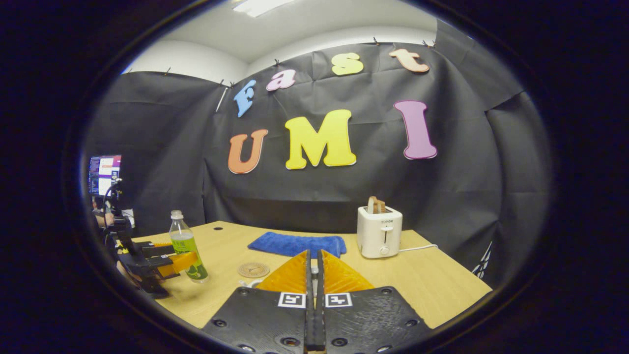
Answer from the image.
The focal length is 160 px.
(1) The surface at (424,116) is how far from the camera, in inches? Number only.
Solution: 19.4
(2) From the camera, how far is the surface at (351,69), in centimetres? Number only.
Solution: 67.3
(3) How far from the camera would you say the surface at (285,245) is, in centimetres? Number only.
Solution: 52.8
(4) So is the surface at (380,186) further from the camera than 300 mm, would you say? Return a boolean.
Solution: True
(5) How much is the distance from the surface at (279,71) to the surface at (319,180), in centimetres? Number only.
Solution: 97.7
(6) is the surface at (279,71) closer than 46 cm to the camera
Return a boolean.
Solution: False
